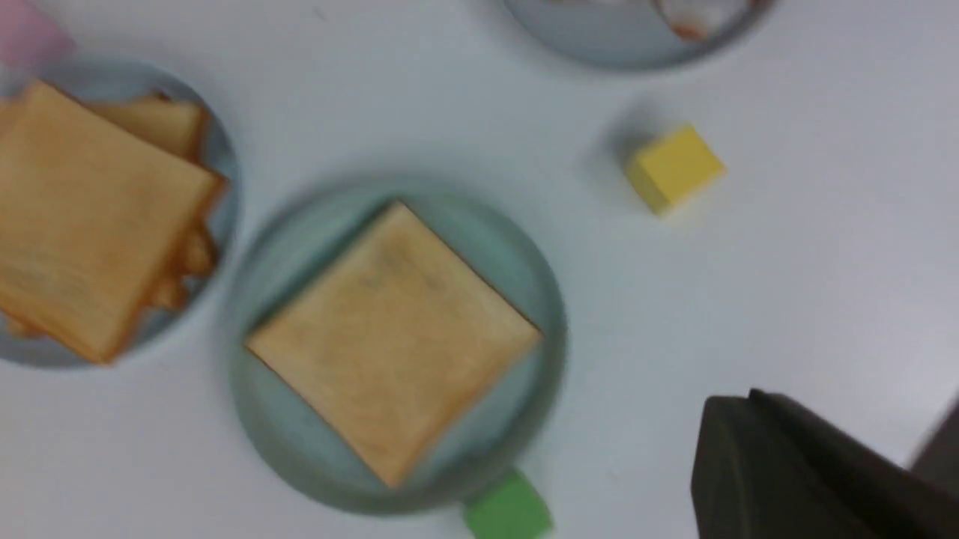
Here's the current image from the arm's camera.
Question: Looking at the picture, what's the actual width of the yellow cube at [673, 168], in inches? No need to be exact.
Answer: around 2 in

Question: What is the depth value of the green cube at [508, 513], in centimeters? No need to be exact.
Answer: around 34 cm

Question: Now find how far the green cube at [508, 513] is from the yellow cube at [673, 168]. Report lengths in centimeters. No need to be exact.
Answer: around 20 cm

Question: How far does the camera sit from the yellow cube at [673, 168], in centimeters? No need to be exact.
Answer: around 36 cm

